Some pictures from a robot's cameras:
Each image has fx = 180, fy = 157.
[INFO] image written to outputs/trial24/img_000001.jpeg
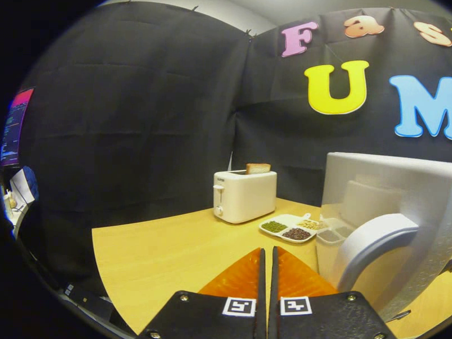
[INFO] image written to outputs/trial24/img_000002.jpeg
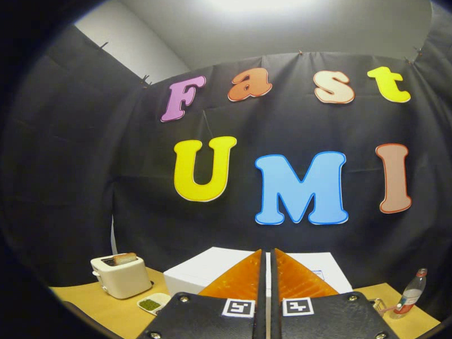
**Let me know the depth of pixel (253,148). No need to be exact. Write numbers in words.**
Six hundred eighty-four millimetres

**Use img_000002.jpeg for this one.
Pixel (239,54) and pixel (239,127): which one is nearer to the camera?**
Pixel (239,127)

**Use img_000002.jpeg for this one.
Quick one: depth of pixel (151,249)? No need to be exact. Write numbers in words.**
Seven hundred sixty-eight millimetres

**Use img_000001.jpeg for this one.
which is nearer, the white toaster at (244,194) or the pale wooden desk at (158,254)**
The pale wooden desk

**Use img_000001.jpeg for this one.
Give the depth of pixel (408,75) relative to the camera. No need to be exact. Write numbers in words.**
Three hundred twenty-five millimetres

